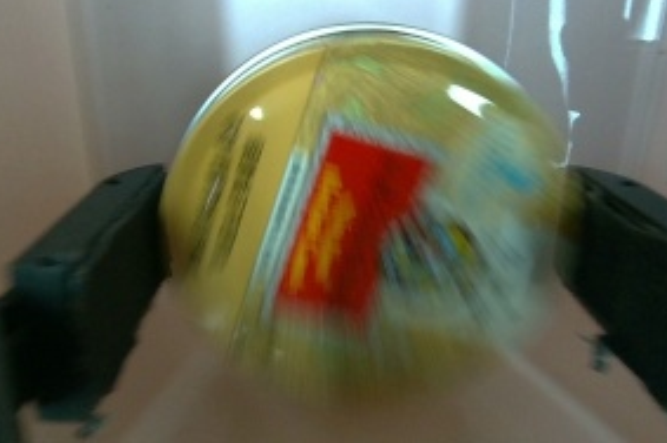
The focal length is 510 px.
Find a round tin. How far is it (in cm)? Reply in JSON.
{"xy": [366, 177], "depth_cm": 6.7}
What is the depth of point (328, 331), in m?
0.07
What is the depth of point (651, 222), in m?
0.07
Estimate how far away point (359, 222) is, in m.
0.07
